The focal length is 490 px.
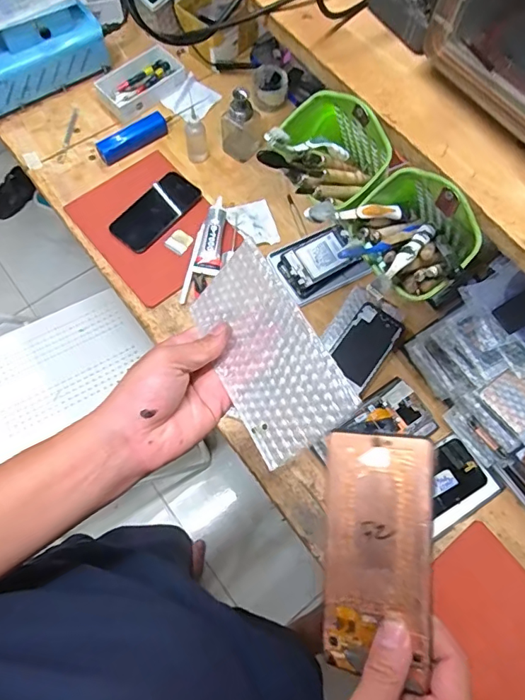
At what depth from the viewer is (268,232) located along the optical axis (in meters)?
0.823

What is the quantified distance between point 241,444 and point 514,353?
1.260 ft

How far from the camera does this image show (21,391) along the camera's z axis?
104.8cm

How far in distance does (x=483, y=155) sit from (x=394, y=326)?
0.358 metres

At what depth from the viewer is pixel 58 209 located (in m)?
0.823

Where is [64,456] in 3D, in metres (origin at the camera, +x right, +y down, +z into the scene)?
(-0.140, 0.075, 0.345)

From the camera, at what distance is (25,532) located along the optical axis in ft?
1.106

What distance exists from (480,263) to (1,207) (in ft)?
4.950

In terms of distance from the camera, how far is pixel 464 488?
68.5 centimetres

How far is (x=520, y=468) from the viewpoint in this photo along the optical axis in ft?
2.125

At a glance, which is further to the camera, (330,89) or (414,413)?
(414,413)

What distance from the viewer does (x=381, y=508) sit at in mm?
318

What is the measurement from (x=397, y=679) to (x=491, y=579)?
44.1 centimetres

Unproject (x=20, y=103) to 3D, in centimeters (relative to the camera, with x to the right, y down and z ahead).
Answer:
(-43.3, -44.2, 87.7)

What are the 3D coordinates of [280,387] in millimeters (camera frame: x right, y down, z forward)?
(14, 29, 370)

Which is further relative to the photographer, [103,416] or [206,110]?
[206,110]

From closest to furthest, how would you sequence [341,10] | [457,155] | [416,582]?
[416,582], [457,155], [341,10]

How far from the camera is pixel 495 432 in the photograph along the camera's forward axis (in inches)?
24.84

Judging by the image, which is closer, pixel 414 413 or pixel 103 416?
pixel 103 416

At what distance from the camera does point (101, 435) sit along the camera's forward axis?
1.128 feet

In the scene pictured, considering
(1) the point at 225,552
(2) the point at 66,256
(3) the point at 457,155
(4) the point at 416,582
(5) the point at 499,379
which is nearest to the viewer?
(4) the point at 416,582

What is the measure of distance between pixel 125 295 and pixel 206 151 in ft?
0.999

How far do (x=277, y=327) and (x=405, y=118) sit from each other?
21.2 cm
